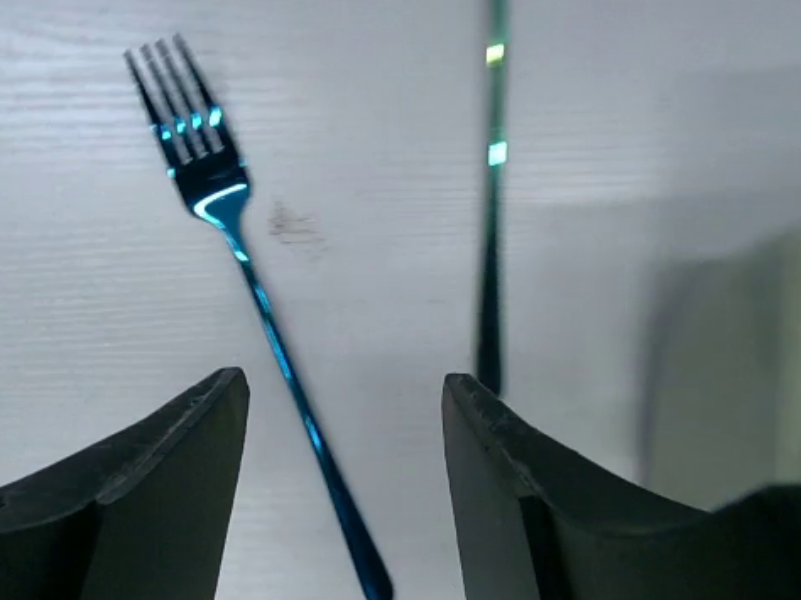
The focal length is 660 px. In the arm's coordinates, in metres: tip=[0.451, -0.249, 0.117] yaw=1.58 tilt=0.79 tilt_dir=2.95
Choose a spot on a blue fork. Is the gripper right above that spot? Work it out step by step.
Blue fork: pixel (249, 283)
Where the gripper would land: (305, 330)
Gap right in the picture ≈ -0.020 m
Gap up in the picture ≈ 0.017 m
Picture right, in the arm's axes = (cos(yaw), sin(yaw)) = (cos(1.58), sin(1.58)) = (-0.009, 1.000)
Picture up, in the arm's axes = (-sin(yaw), cos(yaw)) = (-1.000, -0.009)
Move = gap right × picture right + gap up × picture up = -0.020 × (-0.009, 1.000) + 0.017 × (-1.000, -0.009) = (-0.017, -0.020) m
New position = tip + move = (0.451, -0.249) + (-0.017, -0.020) = (0.434, -0.269) m
Distance to move = √((-0.017)² + (-0.020)²) = 0.026 m
Lined up (within 0.02 m)? 0.026 ≥ 0.02, so no
